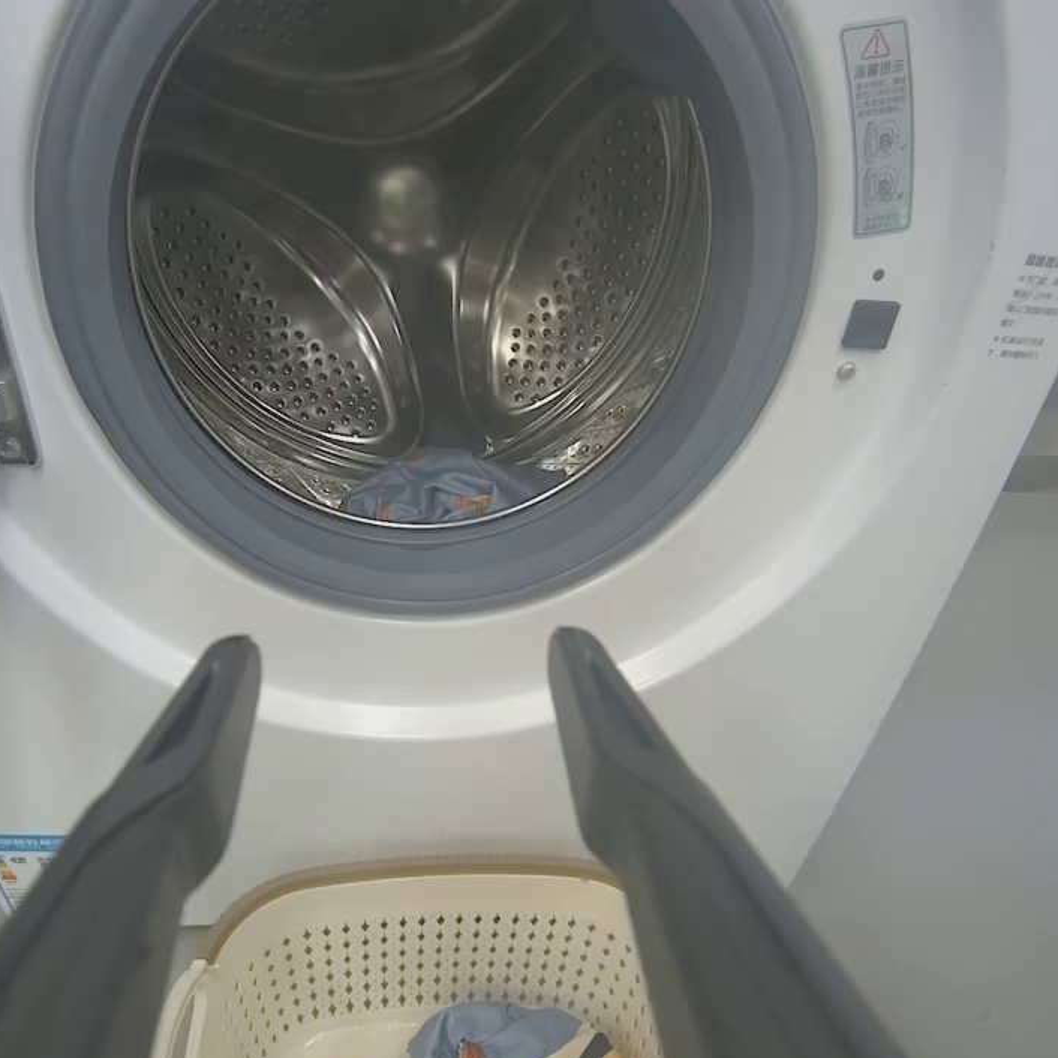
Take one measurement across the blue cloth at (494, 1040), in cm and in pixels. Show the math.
Real span ≈ 9.7 cm
Edges: (411, 1040), (570, 1040)
Span in the image = 570 - 411 = 159 px
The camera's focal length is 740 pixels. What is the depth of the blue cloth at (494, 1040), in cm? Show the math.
Depth = focal length * real span / span in the image = 740 * 9.7 / 159 = 45.1 cm
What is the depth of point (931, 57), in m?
0.27
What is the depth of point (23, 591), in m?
0.34
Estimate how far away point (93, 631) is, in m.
0.36
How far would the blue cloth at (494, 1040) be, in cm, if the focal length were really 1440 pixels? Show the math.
Depth = focal length * real span / span in the image = 1440 * 9.7 / 159 = 87.8 cm
